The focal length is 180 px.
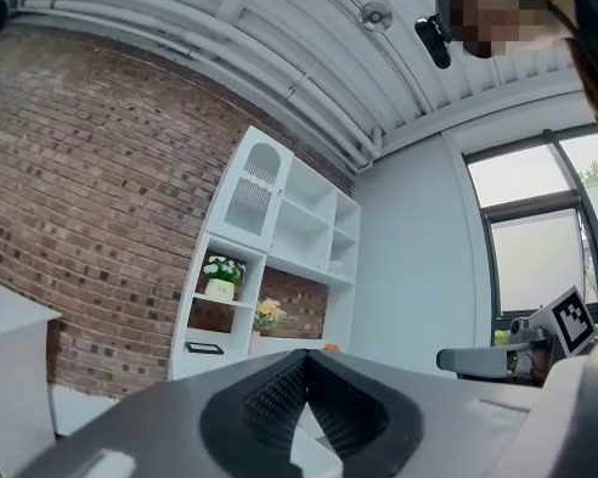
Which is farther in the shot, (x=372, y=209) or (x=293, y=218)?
(x=372, y=209)

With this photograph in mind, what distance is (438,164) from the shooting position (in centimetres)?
138.6

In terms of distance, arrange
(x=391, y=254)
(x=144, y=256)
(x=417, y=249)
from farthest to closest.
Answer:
(x=391, y=254)
(x=417, y=249)
(x=144, y=256)

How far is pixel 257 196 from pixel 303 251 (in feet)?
1.856

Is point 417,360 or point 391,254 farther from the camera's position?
point 391,254

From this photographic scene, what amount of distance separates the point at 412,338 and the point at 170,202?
1.739 m

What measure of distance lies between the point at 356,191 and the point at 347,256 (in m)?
1.024

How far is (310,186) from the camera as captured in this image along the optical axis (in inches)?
52.11

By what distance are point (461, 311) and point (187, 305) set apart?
58.50 inches

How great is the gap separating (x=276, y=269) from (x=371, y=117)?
182.5 cm

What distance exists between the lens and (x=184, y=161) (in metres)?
0.987

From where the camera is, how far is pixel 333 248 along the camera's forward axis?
1.454m

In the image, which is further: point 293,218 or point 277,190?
point 293,218

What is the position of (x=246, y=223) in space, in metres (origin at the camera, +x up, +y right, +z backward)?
(0.073, -0.237, -0.819)

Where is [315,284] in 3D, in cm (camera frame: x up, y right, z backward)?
(-35.6, 13.0, -142.1)

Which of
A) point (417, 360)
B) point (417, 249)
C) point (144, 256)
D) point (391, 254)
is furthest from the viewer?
point (391, 254)

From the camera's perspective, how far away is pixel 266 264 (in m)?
1.086

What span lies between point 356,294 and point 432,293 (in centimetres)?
62.7

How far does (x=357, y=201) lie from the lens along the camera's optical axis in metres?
1.974

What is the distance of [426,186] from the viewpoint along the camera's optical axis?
4.635 ft

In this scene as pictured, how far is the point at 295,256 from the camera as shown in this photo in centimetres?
125.9

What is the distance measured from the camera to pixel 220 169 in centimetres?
113.1

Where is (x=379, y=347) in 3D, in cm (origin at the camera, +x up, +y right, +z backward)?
(-80.6, 61.1, -116.6)
